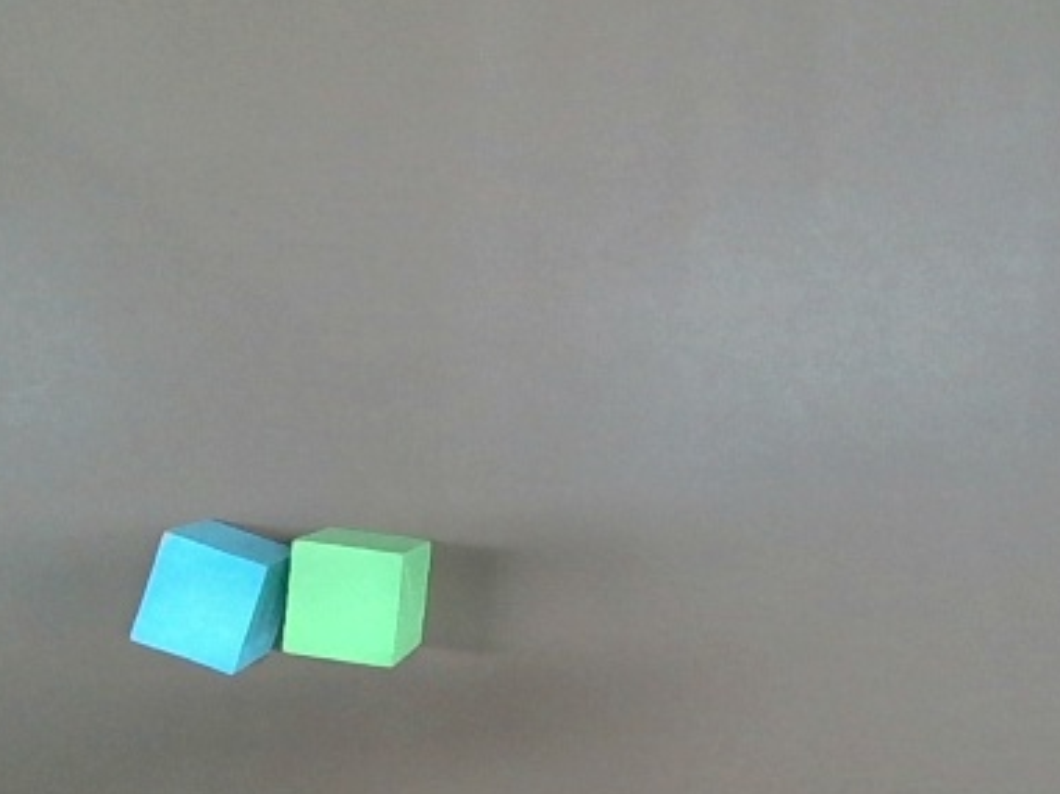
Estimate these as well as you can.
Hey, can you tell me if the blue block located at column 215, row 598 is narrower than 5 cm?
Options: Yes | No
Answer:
No
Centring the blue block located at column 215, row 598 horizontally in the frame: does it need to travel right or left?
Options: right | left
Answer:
right
